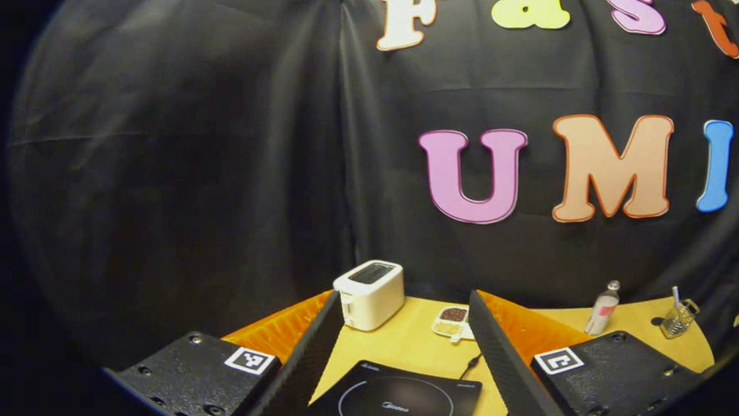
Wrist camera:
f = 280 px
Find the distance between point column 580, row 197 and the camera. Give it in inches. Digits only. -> 21.9
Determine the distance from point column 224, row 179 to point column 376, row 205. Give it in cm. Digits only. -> 53.6
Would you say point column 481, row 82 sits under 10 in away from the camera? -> no
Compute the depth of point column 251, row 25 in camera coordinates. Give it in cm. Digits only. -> 61.6
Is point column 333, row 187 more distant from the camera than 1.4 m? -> no
